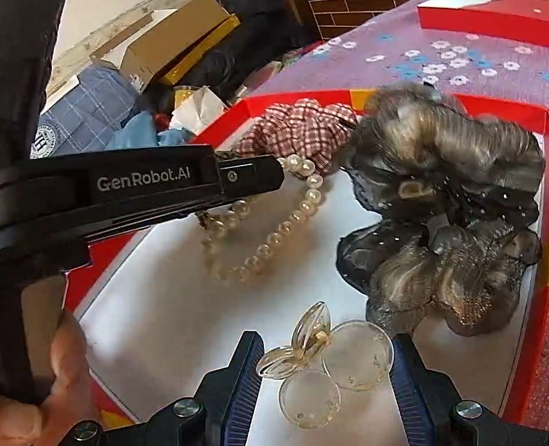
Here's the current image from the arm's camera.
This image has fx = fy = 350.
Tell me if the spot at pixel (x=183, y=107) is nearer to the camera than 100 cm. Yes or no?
yes
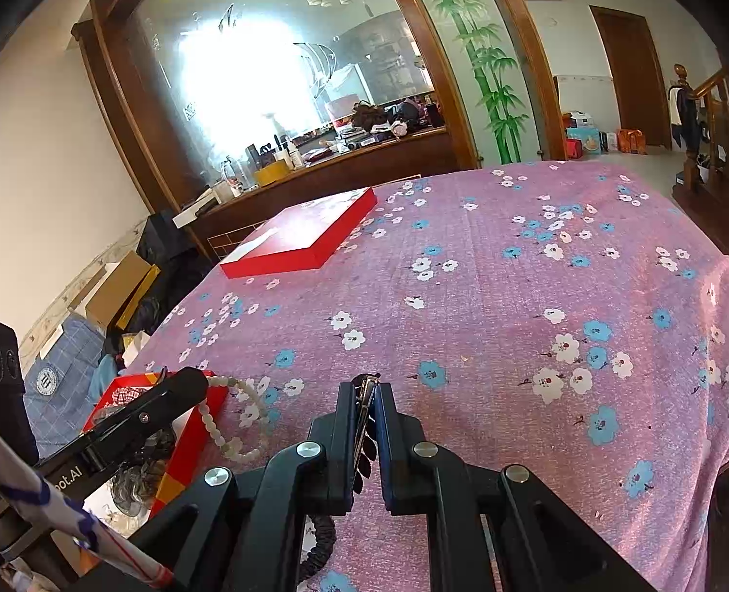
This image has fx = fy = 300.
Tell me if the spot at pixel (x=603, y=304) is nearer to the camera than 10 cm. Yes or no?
no
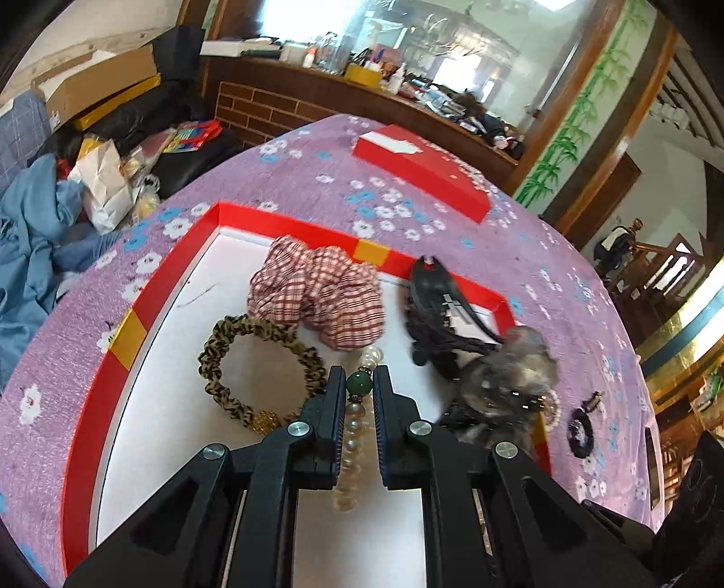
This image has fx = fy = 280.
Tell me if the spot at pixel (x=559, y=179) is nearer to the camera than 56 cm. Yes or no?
no
